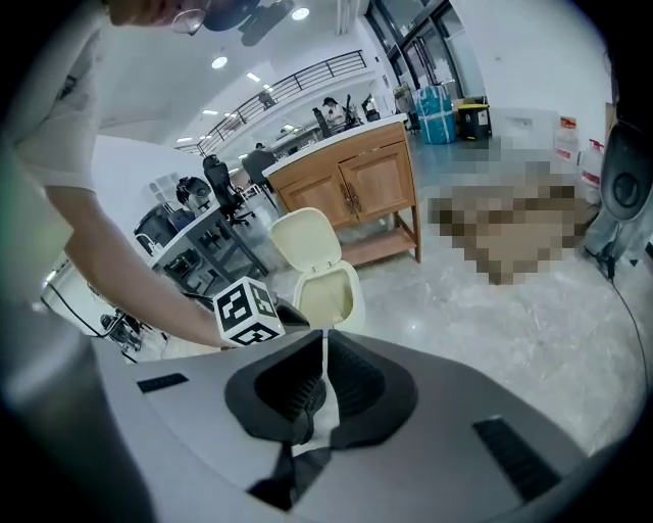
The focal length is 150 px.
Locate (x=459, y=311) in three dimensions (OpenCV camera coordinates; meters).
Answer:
(0.618, 0.243, 0.574)

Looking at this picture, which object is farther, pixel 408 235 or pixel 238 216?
pixel 238 216

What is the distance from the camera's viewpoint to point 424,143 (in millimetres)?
2055

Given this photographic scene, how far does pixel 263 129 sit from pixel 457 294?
712.6 centimetres

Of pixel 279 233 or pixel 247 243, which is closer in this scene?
pixel 279 233

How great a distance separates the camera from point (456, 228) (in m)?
0.807

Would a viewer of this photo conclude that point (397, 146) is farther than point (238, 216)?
No

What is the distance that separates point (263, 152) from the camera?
1.601 metres

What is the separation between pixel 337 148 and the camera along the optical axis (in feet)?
1.670

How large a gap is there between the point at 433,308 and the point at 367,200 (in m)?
0.599

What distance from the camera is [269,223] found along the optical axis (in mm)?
1719

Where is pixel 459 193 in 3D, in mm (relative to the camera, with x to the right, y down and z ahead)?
(953, -473, 866)

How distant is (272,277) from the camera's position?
139.7 cm

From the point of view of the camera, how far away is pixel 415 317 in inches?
25.97

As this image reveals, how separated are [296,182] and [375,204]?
1.169 feet

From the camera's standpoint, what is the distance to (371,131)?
0.461m

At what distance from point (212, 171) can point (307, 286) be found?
86.91 inches
